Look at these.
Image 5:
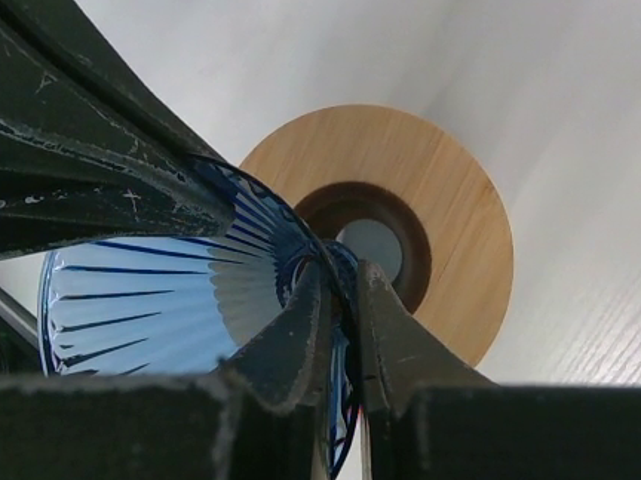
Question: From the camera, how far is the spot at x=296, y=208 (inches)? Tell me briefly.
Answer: Maybe 9.0 inches.

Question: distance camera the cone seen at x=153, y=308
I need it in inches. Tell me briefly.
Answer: 7.3 inches from the camera.

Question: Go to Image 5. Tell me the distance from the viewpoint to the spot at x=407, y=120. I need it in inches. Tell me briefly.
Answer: Somewhere near 8.4 inches.

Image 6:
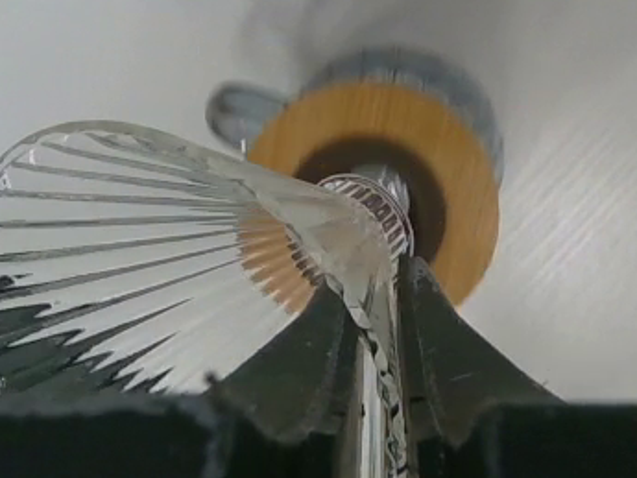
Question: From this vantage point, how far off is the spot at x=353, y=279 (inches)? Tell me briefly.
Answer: 4.8 inches, roughly.

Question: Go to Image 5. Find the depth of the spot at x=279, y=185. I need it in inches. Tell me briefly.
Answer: 9.0 inches, roughly.

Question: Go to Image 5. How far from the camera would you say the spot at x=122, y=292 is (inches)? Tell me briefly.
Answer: Around 7.1 inches.

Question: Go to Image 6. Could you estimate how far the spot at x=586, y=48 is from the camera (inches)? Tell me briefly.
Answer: Roughly 13.1 inches from the viewpoint.

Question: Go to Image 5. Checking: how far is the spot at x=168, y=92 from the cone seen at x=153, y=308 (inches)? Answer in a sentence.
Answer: It's about 10.2 inches.

